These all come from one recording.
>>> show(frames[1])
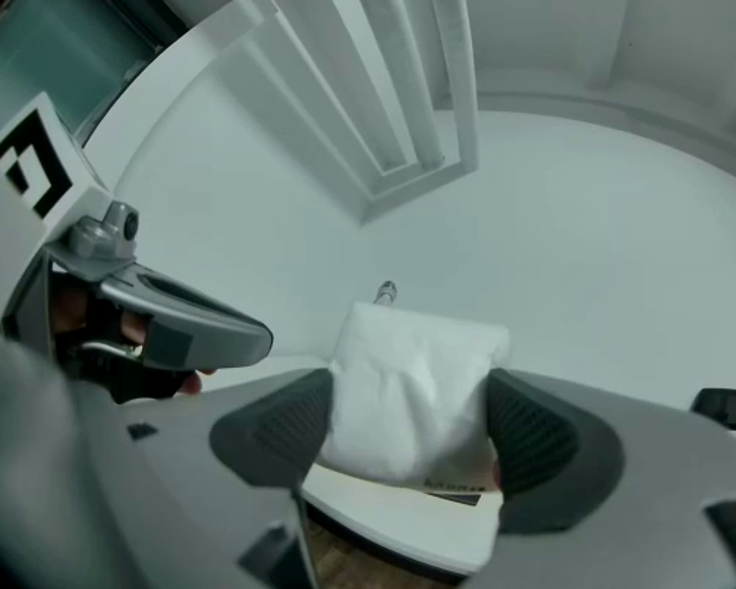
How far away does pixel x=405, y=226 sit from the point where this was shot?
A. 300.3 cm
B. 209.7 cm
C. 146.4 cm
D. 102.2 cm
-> D
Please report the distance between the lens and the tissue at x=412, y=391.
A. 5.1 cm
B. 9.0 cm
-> B
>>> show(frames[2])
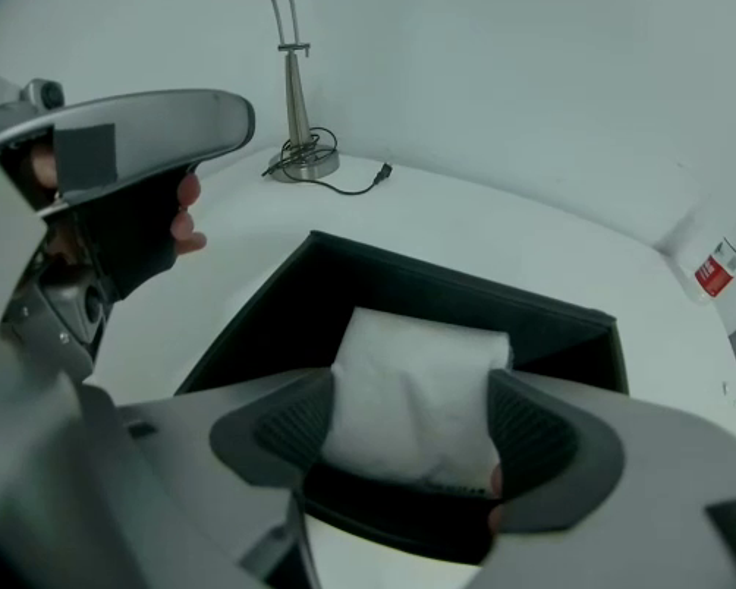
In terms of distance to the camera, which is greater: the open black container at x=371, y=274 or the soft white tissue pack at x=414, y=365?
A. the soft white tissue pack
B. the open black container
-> B
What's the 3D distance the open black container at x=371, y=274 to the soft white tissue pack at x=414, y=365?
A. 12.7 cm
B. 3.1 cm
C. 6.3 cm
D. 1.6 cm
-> C
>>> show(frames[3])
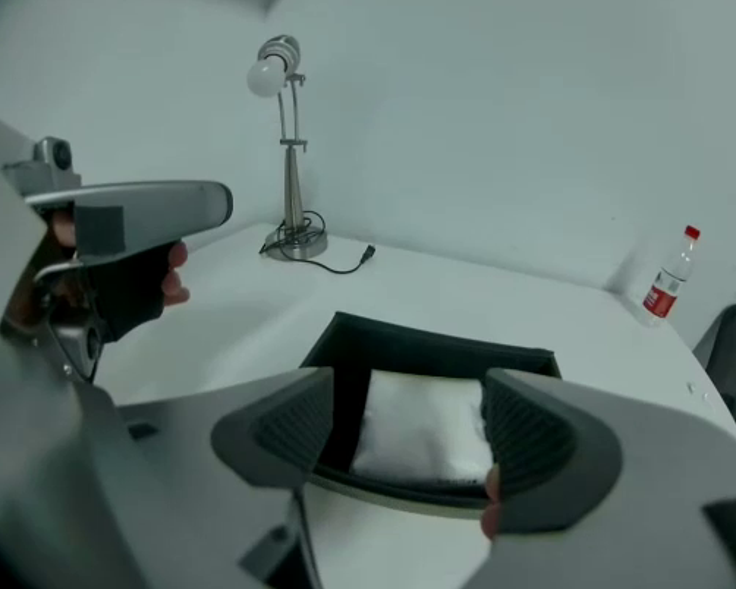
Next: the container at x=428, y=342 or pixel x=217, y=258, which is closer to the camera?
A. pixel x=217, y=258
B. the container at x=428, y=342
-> B
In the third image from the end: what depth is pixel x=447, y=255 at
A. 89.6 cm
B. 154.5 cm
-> A
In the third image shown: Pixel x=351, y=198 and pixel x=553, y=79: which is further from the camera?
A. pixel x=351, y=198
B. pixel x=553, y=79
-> A
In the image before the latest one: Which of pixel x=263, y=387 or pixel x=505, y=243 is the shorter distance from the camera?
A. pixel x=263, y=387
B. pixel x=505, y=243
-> A
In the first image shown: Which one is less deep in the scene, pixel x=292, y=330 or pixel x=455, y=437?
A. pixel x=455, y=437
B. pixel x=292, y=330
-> A
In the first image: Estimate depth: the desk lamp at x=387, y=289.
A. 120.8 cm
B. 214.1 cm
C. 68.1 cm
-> C
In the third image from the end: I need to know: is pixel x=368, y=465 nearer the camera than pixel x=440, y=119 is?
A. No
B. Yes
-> B
